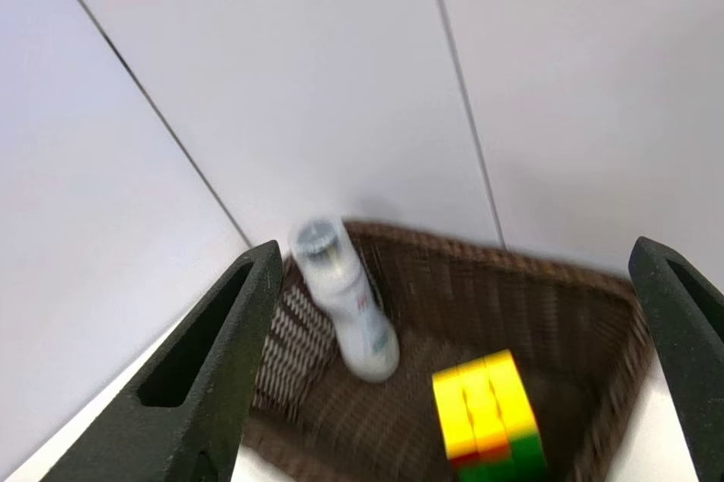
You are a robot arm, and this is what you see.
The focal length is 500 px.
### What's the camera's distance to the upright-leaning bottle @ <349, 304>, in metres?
0.363 metres

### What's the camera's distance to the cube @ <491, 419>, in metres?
0.295 metres

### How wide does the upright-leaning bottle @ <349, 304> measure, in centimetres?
4.2 centimetres

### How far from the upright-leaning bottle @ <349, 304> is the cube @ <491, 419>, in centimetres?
13.2 centimetres

